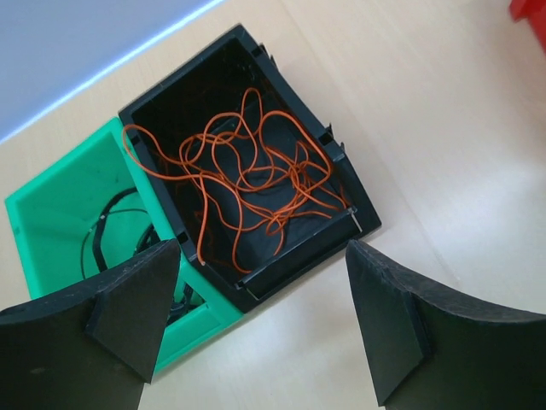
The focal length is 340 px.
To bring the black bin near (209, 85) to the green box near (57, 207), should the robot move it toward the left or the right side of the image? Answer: Left.
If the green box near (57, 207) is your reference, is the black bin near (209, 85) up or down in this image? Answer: Up.
